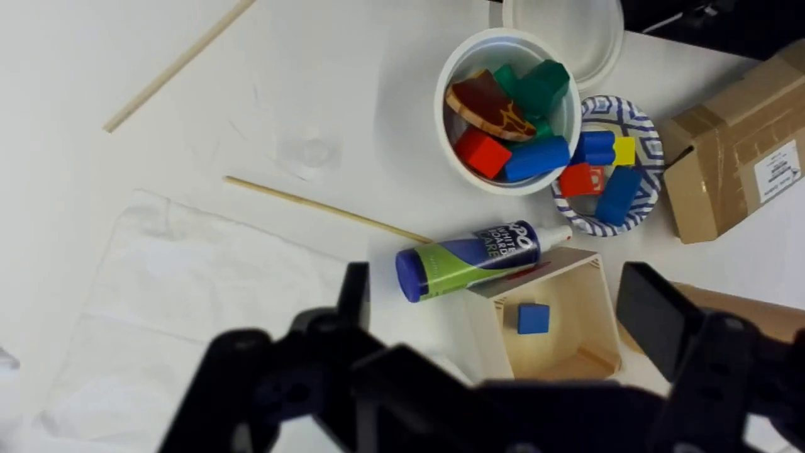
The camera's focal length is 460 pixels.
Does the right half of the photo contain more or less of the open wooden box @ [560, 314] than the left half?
more
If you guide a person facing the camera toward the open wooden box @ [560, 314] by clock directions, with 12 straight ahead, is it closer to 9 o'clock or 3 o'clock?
9 o'clock
